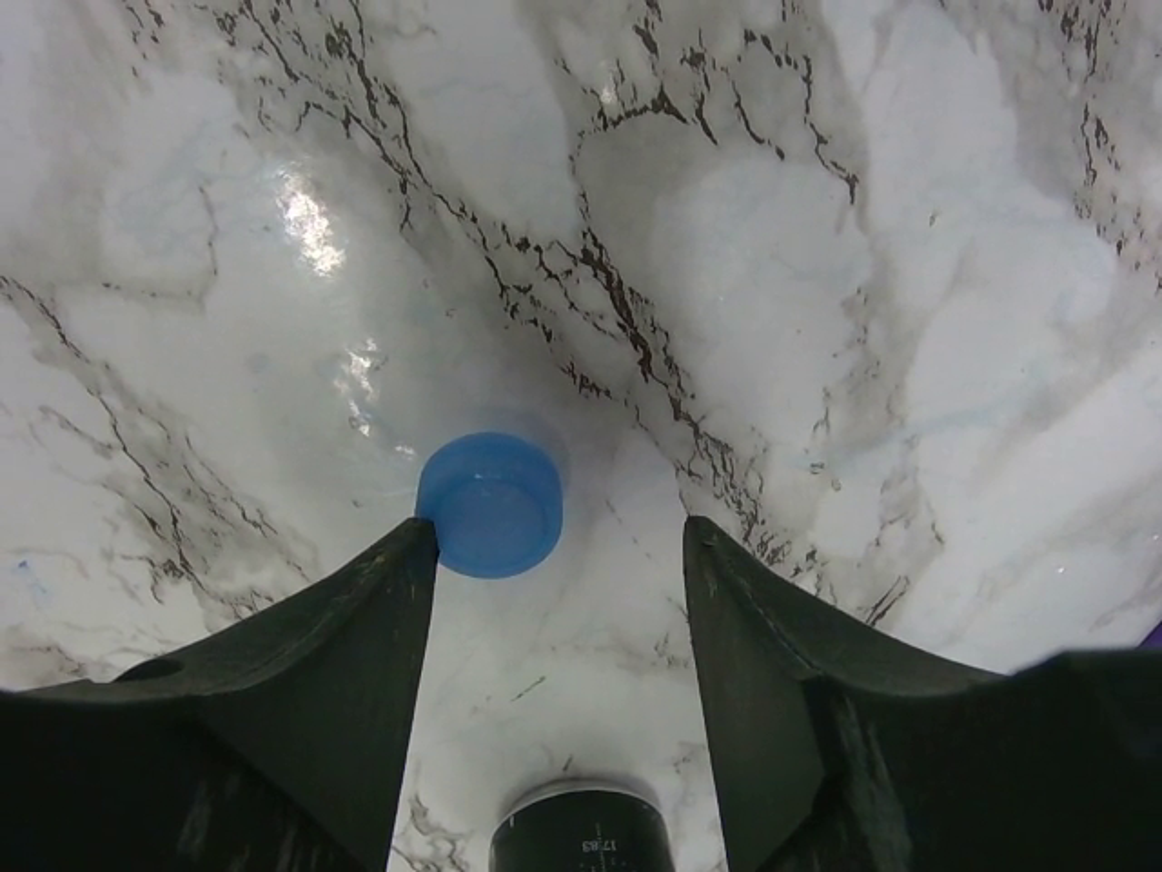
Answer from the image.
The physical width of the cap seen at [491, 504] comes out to 31 mm.
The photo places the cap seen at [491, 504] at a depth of 150 mm.
